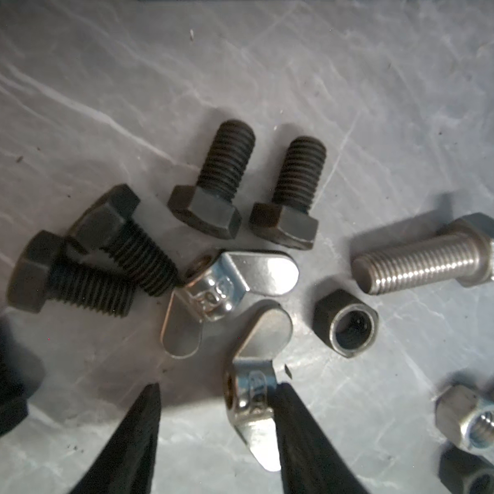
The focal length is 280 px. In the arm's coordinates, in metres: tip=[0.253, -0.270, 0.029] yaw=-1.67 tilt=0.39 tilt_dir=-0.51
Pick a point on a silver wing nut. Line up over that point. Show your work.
Silver wing nut: at (250, 401)
Spot straight below the gripper: (209, 373)
Error right in the image ≈ 0.012 m
Error up in the image ≈ -0.004 m
Image right, in the arm's axes = (cos(yaw), sin(yaw)) = (cos(-1.67), sin(-1.67)) = (-0.099, -0.995)
Image up, in the arm's axes = (-sin(yaw), cos(yaw)) = (0.995, -0.099)
Move = error right × image right + error up × image up = 0.012 × (-0.099, -0.995) + (-0.004) × (0.995, -0.099) = (-0.005, -0.012) m
New position = tip + move = (0.253, -0.270) + (-0.005, -0.012) = (0.248, -0.282) m
Length of the move = √((-0.005)² + (-0.012)²) = 0.013 m
Lined up to begin with (within 0.02 m)? 0.013 < 0.02, so yes
